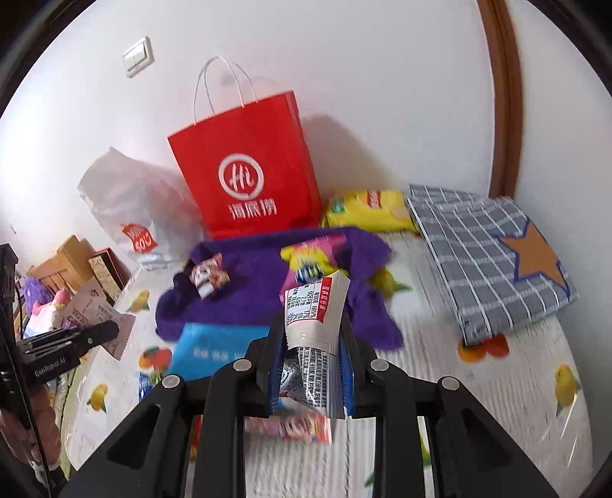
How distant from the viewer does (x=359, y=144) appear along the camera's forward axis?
17.50 inches

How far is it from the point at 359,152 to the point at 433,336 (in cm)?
38.3

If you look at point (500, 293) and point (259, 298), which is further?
point (259, 298)

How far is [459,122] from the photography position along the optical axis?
1.241 ft

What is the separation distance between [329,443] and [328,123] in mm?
522

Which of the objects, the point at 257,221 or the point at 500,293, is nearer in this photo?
the point at 500,293

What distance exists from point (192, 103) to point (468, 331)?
0.636m

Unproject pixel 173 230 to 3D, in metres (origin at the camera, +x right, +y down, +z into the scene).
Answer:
(-0.288, -0.063, 0.434)

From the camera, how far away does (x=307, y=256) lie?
0.326 meters

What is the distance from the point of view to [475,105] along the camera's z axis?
34.1cm

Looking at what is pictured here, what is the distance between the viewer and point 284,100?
27.5 centimetres

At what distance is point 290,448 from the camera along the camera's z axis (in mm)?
196

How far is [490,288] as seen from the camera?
0.264 meters

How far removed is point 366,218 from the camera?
1.386 ft

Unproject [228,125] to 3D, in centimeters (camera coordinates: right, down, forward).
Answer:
(-12.9, -21.1, 30.9)

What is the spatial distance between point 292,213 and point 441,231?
257mm

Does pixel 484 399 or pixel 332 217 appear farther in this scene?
pixel 332 217

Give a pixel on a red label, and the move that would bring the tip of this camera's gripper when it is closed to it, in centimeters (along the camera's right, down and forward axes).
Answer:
(321, 308), offset (0.4, -1.5, -2.3)
